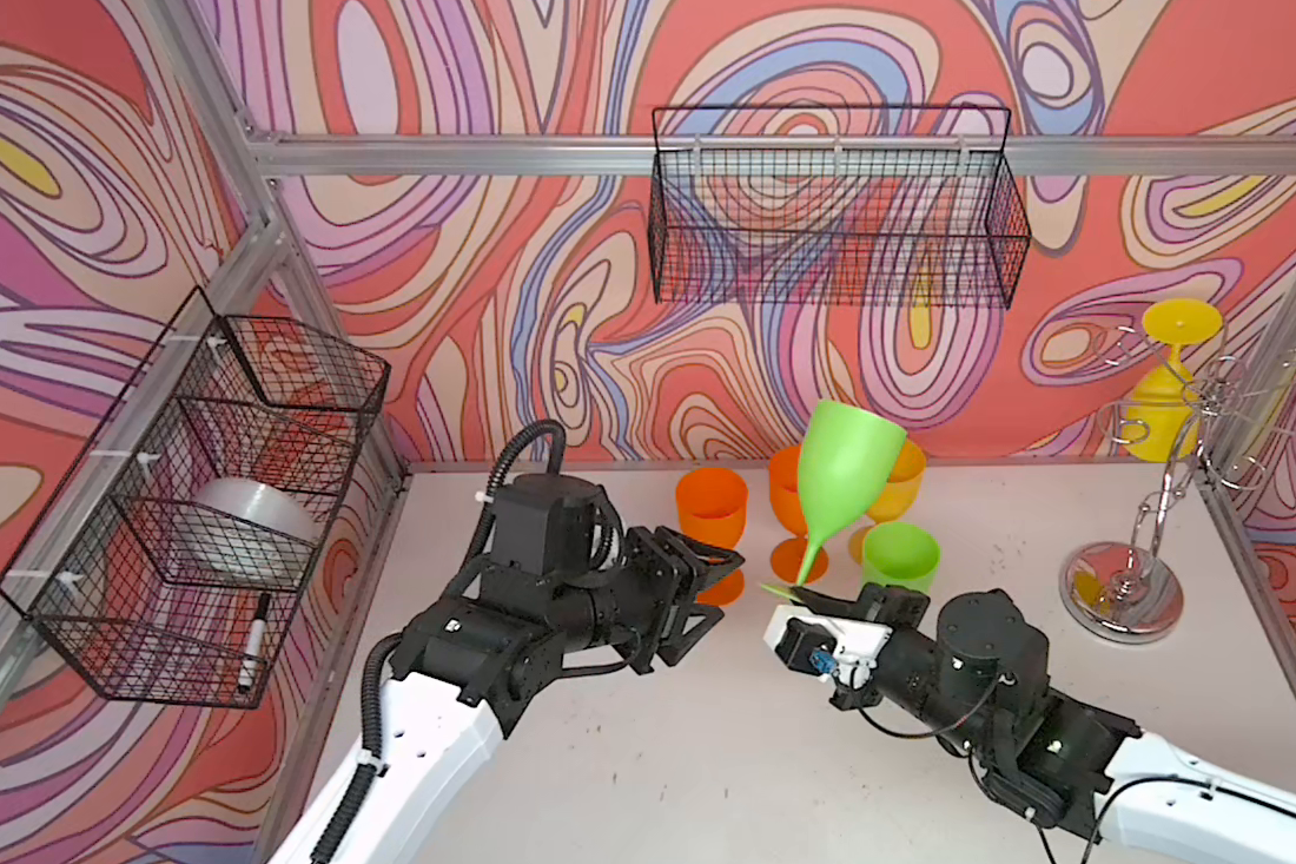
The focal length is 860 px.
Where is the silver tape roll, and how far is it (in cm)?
(235, 529), 71.0 cm
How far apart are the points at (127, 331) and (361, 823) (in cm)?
58.1
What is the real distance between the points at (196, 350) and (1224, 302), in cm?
115.3
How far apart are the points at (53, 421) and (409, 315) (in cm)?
46.3
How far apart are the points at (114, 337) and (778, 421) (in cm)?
75.6
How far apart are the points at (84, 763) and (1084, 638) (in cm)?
101.3
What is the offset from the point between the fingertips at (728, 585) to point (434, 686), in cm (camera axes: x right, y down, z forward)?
-15.8, 4.8, -23.9
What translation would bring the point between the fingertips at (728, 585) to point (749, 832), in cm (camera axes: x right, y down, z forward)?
1.5, 26.3, 15.9
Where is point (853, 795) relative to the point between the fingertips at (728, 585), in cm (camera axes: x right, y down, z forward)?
12.5, 23.2, 18.8
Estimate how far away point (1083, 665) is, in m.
1.046
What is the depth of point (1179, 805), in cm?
51.6
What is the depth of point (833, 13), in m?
0.857
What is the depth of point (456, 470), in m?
1.268
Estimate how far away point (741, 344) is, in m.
1.137
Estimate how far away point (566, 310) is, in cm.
109.3
